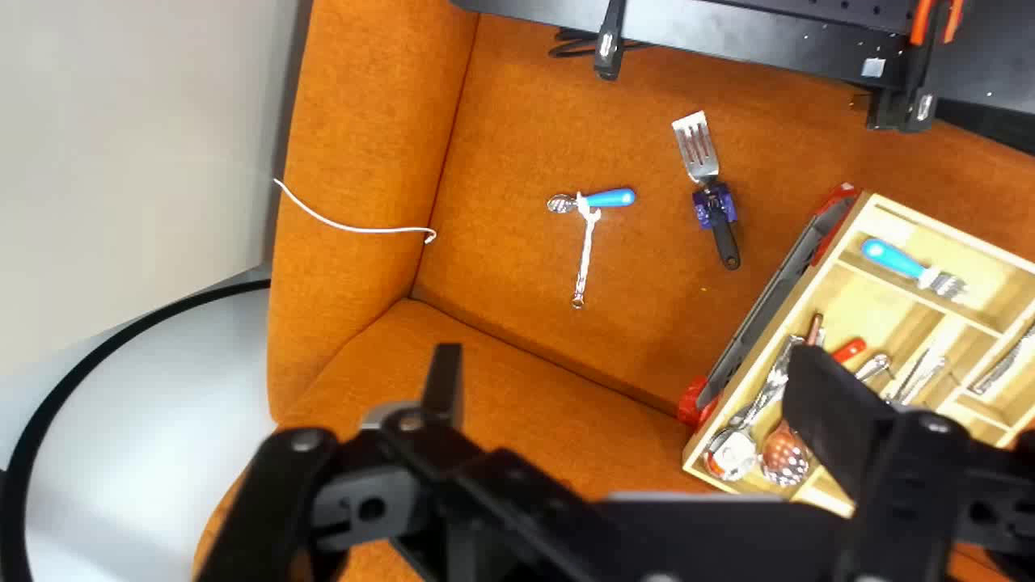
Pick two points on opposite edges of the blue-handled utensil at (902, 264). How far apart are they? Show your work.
Real size ≈ 13.4 cm
Endpoints: (862, 245), (963, 294)
Apparent size = √((963 - 862)² + (294 - 245)²) = 112 px
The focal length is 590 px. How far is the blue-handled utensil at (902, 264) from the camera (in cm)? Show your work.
Depth = focal length · real size / apparent size = 590 · 13.4 / 112 = 70.6 cm
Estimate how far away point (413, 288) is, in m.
1.09
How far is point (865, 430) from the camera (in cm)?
12.6
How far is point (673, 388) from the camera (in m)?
1.01
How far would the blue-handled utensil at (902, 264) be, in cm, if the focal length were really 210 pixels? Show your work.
Depth = focal length · real size / apparent size = 210 · 13.4 / 112 = 25.1 cm
